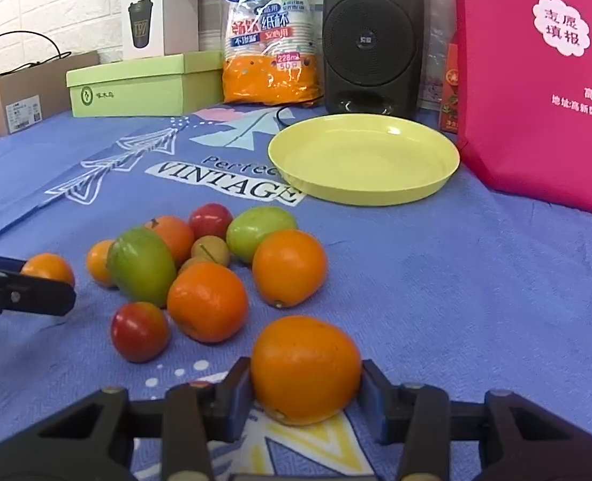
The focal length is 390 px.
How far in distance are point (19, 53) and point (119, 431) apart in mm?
1206

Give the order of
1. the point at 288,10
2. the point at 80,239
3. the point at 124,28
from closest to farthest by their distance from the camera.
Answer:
1. the point at 80,239
2. the point at 288,10
3. the point at 124,28

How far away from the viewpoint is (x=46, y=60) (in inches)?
31.12

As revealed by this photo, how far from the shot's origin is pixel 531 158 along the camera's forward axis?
312 mm

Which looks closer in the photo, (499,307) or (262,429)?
(262,429)

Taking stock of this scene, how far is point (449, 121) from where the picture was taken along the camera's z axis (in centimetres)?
44.8

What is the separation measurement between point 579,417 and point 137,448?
195 mm

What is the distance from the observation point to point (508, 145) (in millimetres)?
315

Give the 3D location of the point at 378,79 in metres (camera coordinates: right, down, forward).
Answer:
(0.098, -0.195, 0.447)

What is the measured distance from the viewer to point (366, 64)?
17.52 inches

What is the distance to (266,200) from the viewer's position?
33.4cm

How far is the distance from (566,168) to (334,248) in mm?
238

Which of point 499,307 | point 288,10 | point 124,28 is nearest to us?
point 499,307

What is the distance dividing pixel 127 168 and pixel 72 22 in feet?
2.11

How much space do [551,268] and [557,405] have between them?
12.6cm

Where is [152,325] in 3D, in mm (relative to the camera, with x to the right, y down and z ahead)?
(-69, 39, 178)

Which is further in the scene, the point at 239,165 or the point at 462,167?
the point at 239,165

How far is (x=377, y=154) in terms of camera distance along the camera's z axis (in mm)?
397

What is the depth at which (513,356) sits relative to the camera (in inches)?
7.02

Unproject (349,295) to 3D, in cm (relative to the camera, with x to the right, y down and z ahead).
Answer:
(3.1, 3.2, 22.8)

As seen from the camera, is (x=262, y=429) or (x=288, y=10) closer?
(x=262, y=429)

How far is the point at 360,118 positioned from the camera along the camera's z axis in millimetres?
440

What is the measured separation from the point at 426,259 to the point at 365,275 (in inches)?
1.85
